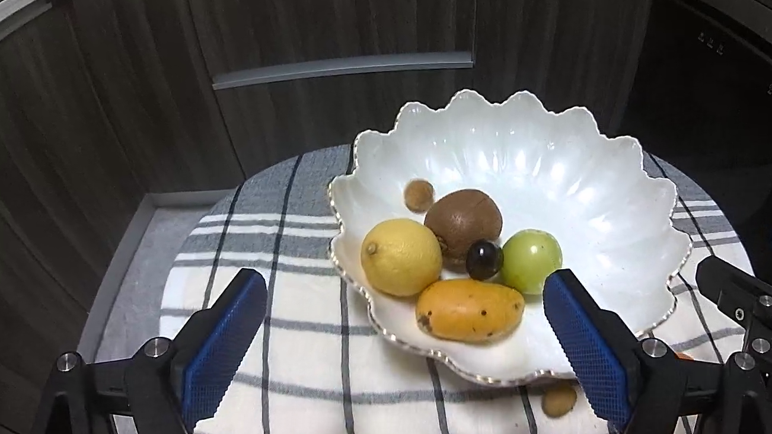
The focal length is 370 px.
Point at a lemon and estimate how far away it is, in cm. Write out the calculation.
Location: (401, 254)
Edges: (360, 257), (441, 257)
Apparent size = 441 - 360 = 81 px
True size ≈ 5.4 cm
Depth = focal length * true size / apparent size = 370 * 5.4 / 81 = 24.7 cm
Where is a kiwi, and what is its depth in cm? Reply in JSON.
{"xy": [466, 217], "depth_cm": 26.5}
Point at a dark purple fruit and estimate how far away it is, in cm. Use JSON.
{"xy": [483, 259], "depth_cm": 23.9}
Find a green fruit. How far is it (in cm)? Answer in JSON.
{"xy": [532, 254], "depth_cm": 24.0}
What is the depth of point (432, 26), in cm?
70.1
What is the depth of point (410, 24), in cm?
69.5
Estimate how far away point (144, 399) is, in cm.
4.9
